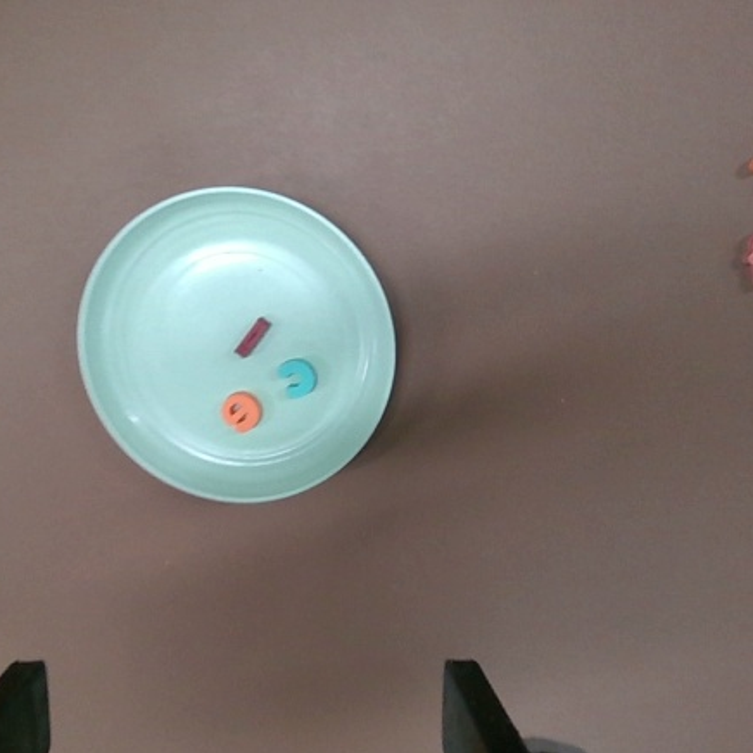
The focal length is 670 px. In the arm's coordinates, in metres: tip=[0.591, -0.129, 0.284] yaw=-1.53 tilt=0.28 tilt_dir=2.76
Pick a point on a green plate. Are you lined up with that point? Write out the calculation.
Green plate: at (147, 292)
Spot straight below the gripper: (323, 373)
Offset right in the image ~ -0.111 m
Offset up in the image ~ 0.052 m
Image right, in the arm's axes = (cos(yaw), sin(yaw)) = (cos(-1.53), sin(-1.53)) = (0.041, -0.999)
Image up, in the arm's axes = (-sin(yaw), cos(yaw)) = (0.999, 0.041)
Move = offset right * image right + offset up * image up = -0.111 * (0.041, -0.999) + 0.052 * (0.999, 0.041) = (0.047, 0.113) m
Goal = tip + move = (0.591, -0.129) + (0.047, 0.113) = (0.638, -0.016) m
Distance to move = sqrt(0.047**2 + 0.113**2) = 0.122 m
Lined up (within 0.02 m)? 0.122 >= 0.02, so no
